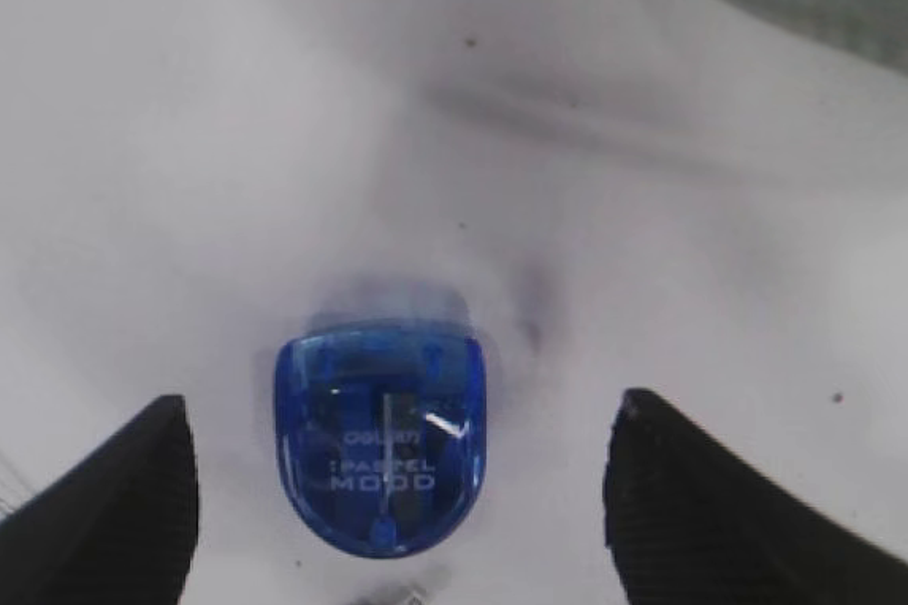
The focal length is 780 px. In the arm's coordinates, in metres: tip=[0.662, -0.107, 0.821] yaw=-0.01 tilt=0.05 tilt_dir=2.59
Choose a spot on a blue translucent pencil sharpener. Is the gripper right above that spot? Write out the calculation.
Blue translucent pencil sharpener: pixel (377, 401)
Spot straight below the gripper: (398, 384)
Offset right in the image: about -0.003 m
Offset up in the image: about -0.003 m
Image right, in the arm's axes = (cos(yaw), sin(yaw)) = (cos(-0.01), sin(-0.01)) = (1.000, -0.010)
Image up, in the arm's axes = (-sin(yaw), cos(yaw)) = (0.010, 1.000)
Move = offset right * image right + offset up * image up = -0.003 * (1.000, -0.010) + (-0.003) * (0.010, 1.000) = (-0.003, -0.003) m
Goal = tip + move = (0.662, -0.107) + (-0.003, -0.003) = (0.659, -0.110) m
Distance to move = sqrt((-0.003)^2 + (-0.003)^2) = 0.004 m
Lined up (within 0.02 m)? 0.004 < 0.02, so yes
